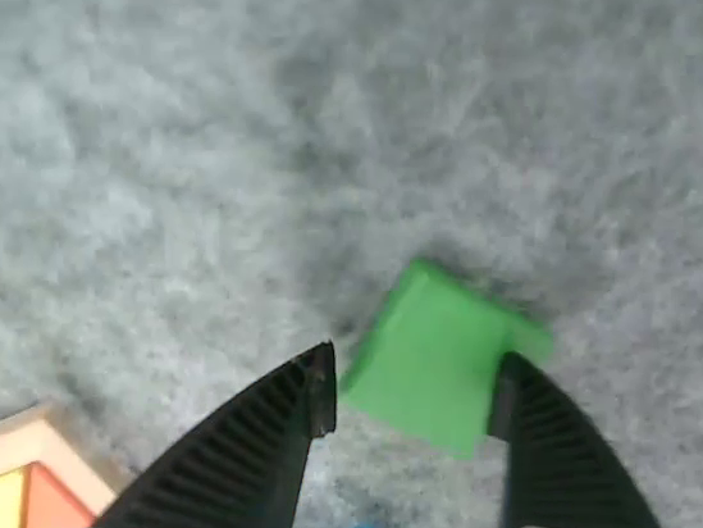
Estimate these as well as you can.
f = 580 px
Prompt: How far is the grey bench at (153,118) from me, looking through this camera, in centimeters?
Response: 10.4 cm.

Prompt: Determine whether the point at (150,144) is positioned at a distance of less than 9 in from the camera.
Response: Yes.

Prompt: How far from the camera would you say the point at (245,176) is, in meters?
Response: 0.108 m.

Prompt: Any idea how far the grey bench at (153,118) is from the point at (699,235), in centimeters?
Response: 10.3 cm.

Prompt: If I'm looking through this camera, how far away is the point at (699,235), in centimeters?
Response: 10.9 cm.

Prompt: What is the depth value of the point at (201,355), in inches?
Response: 5.2 in.

